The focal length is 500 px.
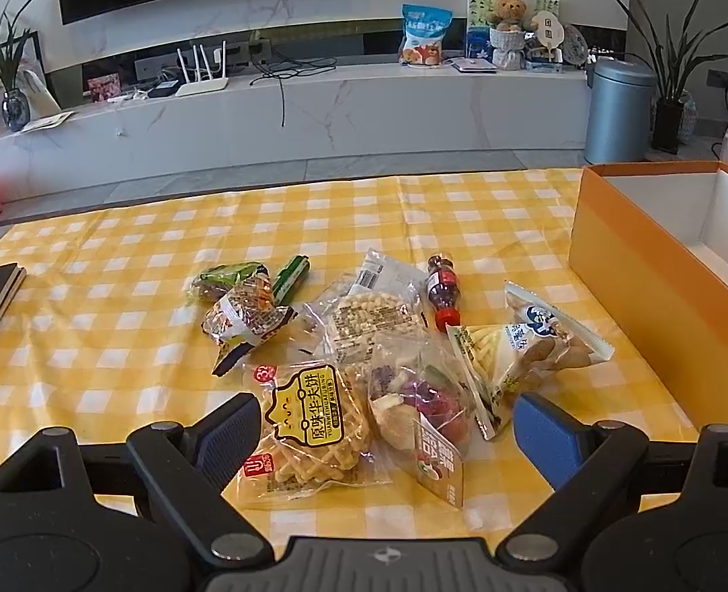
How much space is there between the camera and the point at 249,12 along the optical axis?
1.670 meters

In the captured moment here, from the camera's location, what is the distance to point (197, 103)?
163.9cm

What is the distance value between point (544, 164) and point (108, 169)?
1667 mm

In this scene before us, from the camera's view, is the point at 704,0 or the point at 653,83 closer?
the point at 653,83

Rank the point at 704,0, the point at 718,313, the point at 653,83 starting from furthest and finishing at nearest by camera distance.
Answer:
the point at 704,0 → the point at 653,83 → the point at 718,313

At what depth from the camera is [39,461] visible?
0.078 m

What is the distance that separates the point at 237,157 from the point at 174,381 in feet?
5.001

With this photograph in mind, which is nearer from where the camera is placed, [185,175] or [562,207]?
[562,207]

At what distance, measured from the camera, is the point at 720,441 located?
0.257 ft

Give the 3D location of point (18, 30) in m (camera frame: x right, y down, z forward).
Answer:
(-1.531, -1.135, 1.567)

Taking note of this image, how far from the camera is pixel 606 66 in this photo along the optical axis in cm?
148.1

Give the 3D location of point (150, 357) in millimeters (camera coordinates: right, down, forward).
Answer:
(-194, 56, 422)

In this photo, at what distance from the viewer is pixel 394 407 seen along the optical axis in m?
0.303

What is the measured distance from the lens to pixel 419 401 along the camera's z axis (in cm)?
30.4

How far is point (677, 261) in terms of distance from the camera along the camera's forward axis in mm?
326

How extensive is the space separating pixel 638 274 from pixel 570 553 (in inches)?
15.16

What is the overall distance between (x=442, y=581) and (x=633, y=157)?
1912 mm
